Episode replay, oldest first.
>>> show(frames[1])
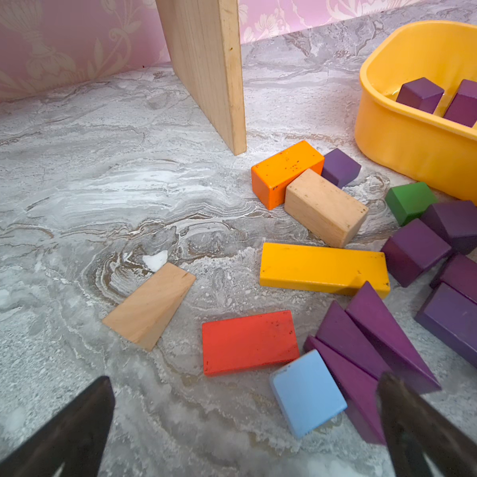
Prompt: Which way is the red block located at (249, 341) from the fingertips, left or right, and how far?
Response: 0.2 cm to the right

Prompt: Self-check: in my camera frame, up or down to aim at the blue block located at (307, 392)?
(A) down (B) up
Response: A

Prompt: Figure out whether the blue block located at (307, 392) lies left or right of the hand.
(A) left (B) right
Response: B

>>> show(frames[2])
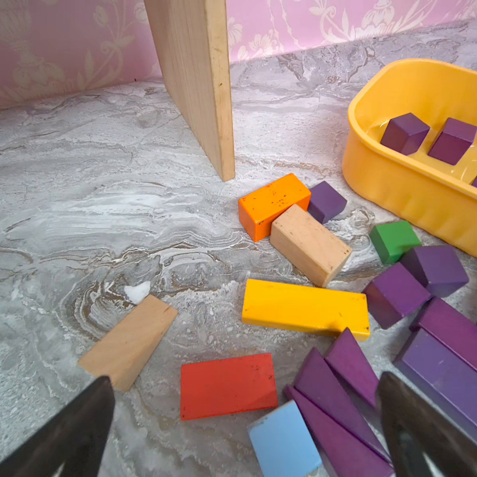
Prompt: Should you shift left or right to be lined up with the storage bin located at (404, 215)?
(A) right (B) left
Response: A

